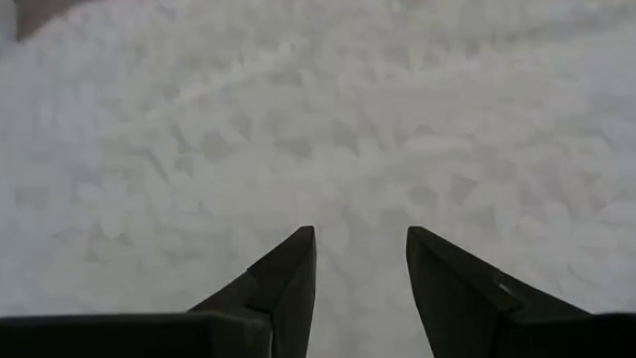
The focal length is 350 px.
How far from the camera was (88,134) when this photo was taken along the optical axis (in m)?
0.217

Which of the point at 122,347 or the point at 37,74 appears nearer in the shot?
the point at 122,347

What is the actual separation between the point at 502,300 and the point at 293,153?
0.507 feet

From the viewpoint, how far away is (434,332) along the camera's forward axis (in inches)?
3.29

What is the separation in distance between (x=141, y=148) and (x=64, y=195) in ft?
0.157

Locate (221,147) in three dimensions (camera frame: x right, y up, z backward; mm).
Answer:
(-57, 19, -208)

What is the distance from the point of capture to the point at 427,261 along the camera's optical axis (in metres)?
0.087

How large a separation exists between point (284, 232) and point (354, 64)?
0.122 m

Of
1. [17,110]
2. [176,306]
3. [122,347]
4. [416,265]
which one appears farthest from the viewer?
[17,110]

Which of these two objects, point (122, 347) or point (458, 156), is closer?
point (122, 347)

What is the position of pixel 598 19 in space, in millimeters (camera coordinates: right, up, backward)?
(201, 114, -243)

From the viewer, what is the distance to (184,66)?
24.1 centimetres

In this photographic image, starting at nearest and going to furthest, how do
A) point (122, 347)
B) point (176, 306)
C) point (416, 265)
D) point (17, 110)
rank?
1. point (122, 347)
2. point (416, 265)
3. point (176, 306)
4. point (17, 110)

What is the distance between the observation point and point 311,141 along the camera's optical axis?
0.675 ft

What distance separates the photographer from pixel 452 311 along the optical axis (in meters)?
0.073

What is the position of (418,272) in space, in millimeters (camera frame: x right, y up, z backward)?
(27, -25, -92)

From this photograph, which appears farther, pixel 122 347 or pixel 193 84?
pixel 193 84

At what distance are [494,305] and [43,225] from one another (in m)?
0.219

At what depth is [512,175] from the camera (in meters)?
0.185

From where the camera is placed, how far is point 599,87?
8.31 inches

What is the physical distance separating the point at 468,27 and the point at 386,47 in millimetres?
63

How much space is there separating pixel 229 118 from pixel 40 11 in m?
0.193

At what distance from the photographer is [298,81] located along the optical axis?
0.746ft
